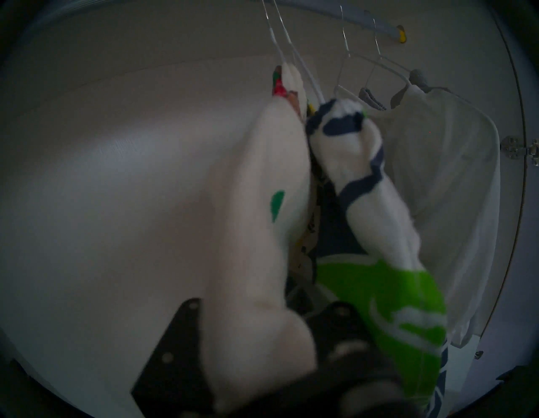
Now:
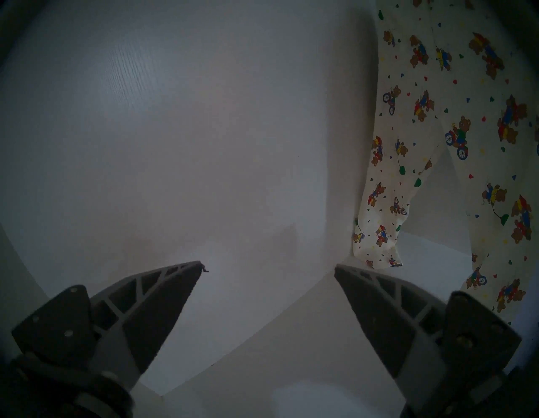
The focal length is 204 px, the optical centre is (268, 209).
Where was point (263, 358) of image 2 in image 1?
out of view
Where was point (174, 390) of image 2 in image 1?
out of view
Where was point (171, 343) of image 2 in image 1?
out of view
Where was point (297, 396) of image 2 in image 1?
out of view
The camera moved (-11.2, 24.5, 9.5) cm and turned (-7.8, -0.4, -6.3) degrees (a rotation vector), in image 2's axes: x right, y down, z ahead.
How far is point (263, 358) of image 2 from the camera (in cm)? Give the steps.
Same point in image 1: out of view, so can't triangulate
Estimated depth ≈ 49.6 cm
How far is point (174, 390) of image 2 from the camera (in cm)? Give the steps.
Same point in image 1: out of view, so can't triangulate
Estimated depth ≈ 44.6 cm
